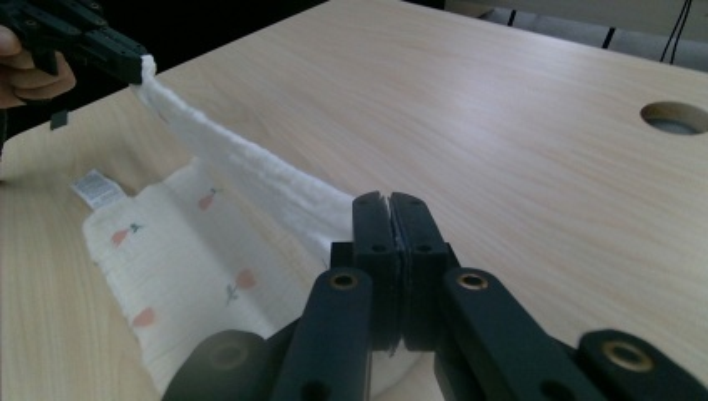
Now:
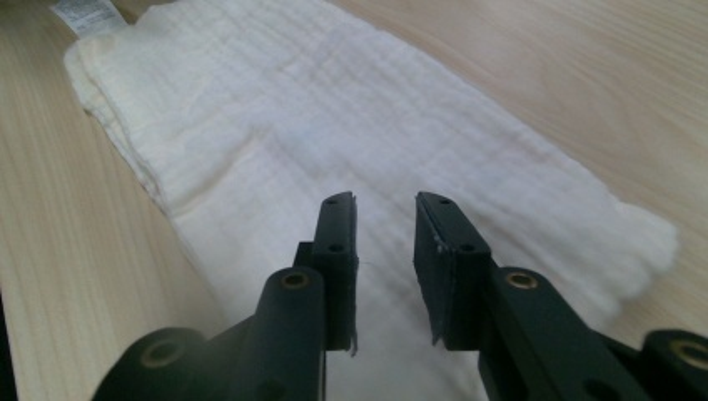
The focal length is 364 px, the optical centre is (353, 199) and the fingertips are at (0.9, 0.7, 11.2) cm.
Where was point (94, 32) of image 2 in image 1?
[105, 205]
